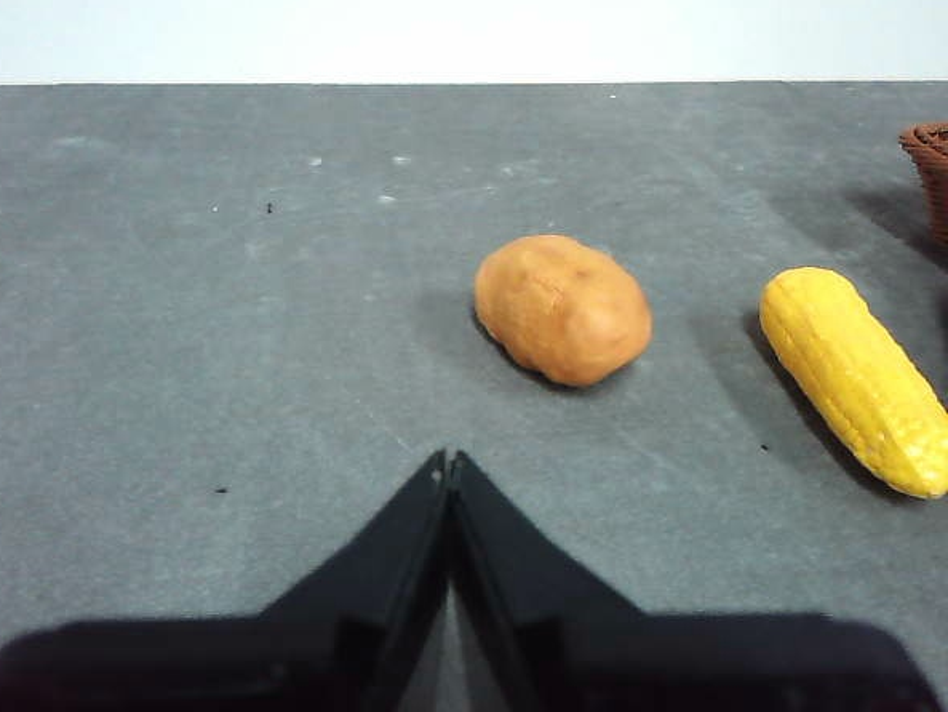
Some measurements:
Prompt: If some code reports x(the potato) < x(the corn cob) for this photo, which way across the image, right or left, does its x-axis run? Return JSON.
Response: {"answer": "right"}

Prompt: If a pointer landed on the corn cob when it was meant for the potato, which direction would correct it, right or left? Return JSON.
Response: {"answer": "left"}

